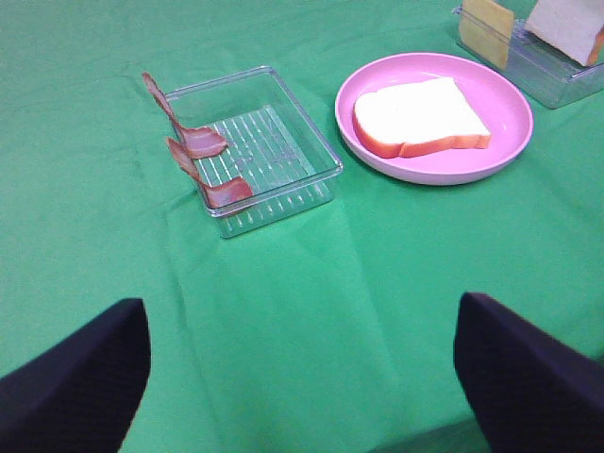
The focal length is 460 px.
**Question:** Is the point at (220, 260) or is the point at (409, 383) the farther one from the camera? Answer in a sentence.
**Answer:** The more distant is the point at (220, 260).

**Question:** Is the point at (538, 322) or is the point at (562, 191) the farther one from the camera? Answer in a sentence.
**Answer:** The more distant is the point at (562, 191).

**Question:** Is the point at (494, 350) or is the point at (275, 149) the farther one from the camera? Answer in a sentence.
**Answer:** The more distant is the point at (275, 149).

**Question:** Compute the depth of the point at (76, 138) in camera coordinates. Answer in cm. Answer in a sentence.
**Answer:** The camera is 54.6 centimetres from the point at (76, 138).

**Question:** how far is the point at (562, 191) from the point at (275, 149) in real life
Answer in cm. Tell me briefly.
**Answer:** Looks like 30.0 centimetres.

